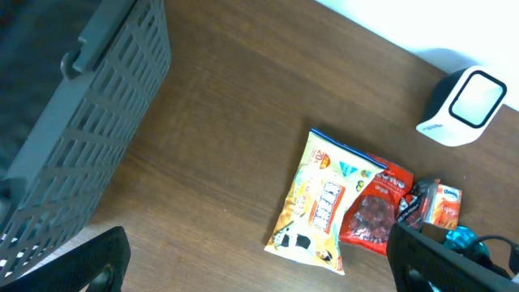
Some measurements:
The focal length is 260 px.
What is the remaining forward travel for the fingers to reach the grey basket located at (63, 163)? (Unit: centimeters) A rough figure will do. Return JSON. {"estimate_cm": 13}
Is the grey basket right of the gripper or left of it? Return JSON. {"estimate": "left"}
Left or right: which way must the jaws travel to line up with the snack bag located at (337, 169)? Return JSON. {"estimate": "right"}
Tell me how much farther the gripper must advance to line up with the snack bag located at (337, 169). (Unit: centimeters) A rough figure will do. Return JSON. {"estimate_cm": 30}
